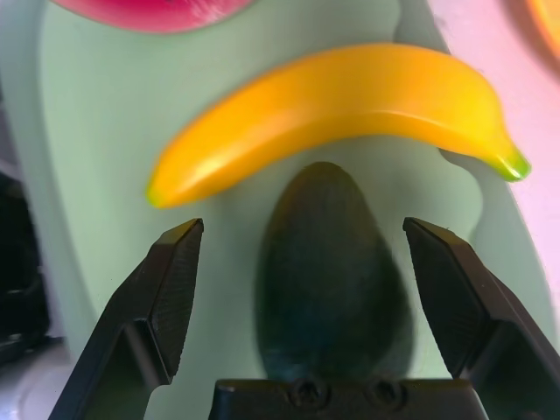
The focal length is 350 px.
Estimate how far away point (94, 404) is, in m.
0.064
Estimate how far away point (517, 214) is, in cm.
14.7
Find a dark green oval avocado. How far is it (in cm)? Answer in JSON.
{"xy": [327, 262], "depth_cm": 14.2}
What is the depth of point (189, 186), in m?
0.148
